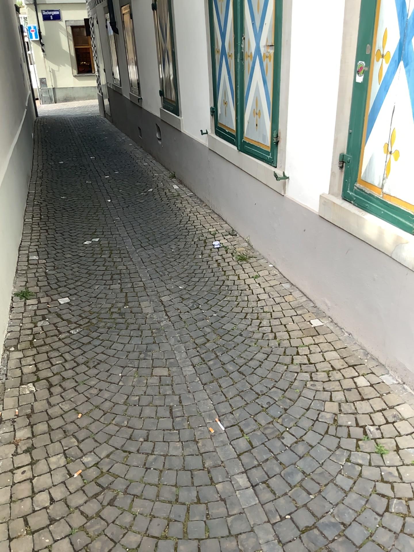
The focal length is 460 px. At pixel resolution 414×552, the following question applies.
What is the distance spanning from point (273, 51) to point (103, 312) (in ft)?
7.17

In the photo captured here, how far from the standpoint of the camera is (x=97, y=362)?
274cm

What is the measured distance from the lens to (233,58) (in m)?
3.93

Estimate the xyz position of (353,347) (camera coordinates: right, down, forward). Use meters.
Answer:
(0.88, 0.46, 2.74)

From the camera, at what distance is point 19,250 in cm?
425

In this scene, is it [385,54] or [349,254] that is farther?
[349,254]

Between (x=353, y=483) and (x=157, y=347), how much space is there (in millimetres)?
1419

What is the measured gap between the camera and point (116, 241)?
4.58m

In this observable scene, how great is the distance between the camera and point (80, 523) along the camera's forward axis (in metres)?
1.78

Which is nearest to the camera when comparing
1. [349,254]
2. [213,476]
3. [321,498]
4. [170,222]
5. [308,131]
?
[321,498]

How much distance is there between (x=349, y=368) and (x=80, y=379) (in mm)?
1518

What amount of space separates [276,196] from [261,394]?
169 cm

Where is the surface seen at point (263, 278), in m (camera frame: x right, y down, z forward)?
(0.46, 0.07, 3.66)

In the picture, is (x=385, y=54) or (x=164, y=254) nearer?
(x=385, y=54)

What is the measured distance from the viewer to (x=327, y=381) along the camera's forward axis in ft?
8.19

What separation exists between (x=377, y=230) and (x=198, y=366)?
1.27 meters

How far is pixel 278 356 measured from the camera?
2754 mm

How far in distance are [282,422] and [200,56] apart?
3916mm

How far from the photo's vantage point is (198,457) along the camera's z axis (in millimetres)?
2104

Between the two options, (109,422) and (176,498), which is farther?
(109,422)

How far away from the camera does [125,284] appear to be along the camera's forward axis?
3732 millimetres

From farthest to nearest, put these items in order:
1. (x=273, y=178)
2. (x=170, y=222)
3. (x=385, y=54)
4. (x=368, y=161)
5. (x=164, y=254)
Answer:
(x=170, y=222) → (x=164, y=254) → (x=273, y=178) → (x=368, y=161) → (x=385, y=54)

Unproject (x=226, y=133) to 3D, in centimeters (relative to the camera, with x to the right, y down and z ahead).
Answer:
(20, -131, 441)
